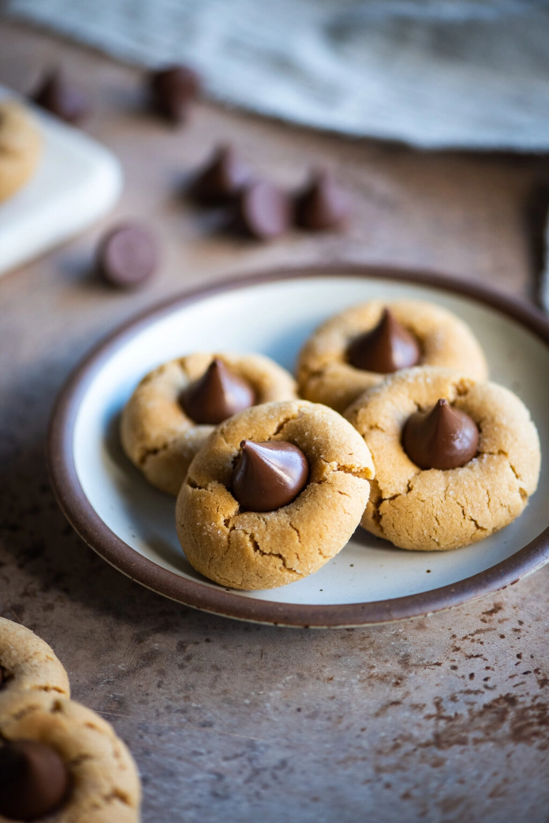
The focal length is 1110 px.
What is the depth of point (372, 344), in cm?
33.2
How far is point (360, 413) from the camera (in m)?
0.31
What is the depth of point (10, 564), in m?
0.32
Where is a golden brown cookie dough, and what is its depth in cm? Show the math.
Position in the image: (288, 525)
Edges: (192, 565), (355, 431)
Apparent span = sqrt((355 - 192)^2 + (565 - 431)^2) = 211 px
Real span ≈ 5.4 cm
Depth = focal length * real span / apparent span = 1110 * 5.4 / 211 = 28.4 cm
